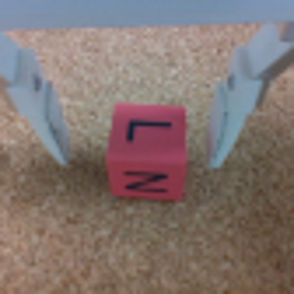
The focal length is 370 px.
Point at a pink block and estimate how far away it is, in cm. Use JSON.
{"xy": [145, 159], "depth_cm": 15.7}
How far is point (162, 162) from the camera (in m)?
0.16
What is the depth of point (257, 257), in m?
0.17
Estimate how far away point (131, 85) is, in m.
0.23
